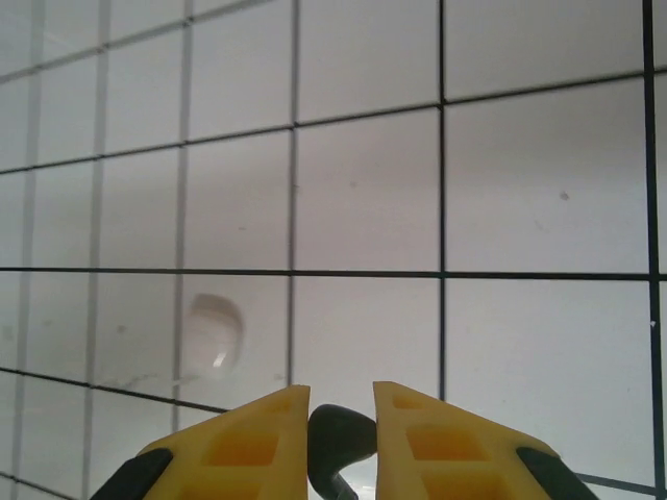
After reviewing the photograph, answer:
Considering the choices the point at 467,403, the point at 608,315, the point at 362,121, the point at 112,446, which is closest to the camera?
the point at 608,315

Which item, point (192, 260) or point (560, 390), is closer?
point (560, 390)

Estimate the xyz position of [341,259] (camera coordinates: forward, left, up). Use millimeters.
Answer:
(263, -5, -4)

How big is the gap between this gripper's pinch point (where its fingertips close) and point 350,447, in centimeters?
1.0

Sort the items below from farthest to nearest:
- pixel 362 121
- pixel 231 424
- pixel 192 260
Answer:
pixel 192 260, pixel 362 121, pixel 231 424

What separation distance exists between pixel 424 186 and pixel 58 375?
0.363 meters

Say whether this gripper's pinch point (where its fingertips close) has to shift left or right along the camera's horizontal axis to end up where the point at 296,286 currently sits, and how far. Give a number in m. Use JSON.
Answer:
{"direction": "left", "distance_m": 0.026}

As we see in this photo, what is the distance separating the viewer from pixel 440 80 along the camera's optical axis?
0.242 metres

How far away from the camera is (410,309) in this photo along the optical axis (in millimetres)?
243

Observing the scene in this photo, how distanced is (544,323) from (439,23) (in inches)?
7.19

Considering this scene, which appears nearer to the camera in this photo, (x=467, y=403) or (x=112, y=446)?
(x=467, y=403)

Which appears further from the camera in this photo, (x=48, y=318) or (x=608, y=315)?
(x=48, y=318)

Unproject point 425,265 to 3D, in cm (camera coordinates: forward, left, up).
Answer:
(24.0, -5.4, -0.6)

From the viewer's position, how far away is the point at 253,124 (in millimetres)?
296

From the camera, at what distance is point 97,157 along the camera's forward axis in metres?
0.366

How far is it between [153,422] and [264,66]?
284 millimetres

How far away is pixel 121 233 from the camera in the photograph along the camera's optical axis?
34.7 cm

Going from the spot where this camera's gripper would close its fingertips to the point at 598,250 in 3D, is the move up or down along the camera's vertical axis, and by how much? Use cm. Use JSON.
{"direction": "up", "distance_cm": 3.6}

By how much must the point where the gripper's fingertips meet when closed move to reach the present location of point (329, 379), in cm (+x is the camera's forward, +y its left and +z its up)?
(16.8, 0.4, -4.5)

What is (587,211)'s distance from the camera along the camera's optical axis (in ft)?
0.682

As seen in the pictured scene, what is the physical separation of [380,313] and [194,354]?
15.0cm

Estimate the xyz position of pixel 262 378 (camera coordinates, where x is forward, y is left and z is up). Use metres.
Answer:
(0.282, 0.049, -0.085)

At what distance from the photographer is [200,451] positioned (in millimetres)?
63

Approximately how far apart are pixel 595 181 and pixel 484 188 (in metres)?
0.054

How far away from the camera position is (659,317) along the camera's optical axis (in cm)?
19.4

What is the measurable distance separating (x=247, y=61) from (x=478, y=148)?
180mm

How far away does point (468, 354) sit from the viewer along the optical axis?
228 millimetres
